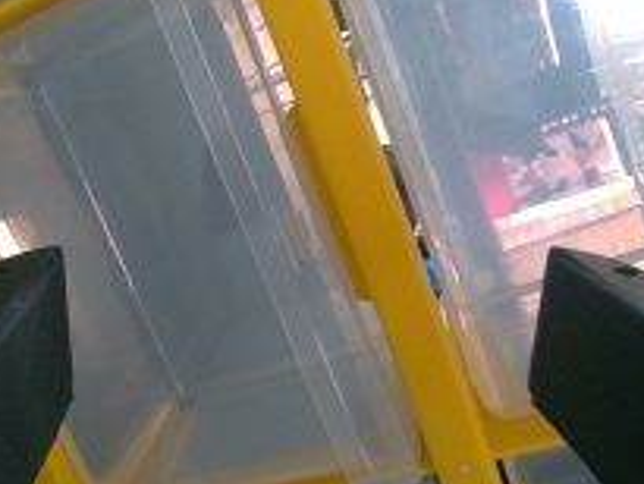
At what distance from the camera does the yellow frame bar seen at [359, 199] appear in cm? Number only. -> 13.3
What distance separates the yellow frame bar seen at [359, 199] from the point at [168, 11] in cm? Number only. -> 5.1
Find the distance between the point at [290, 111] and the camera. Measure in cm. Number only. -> 13.1
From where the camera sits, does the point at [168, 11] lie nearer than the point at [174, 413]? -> Yes
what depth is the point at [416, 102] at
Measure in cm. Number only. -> 13.5
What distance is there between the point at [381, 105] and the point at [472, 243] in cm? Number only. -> 3.4
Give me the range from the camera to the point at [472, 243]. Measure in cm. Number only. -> 14.2
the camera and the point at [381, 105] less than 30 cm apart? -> Yes
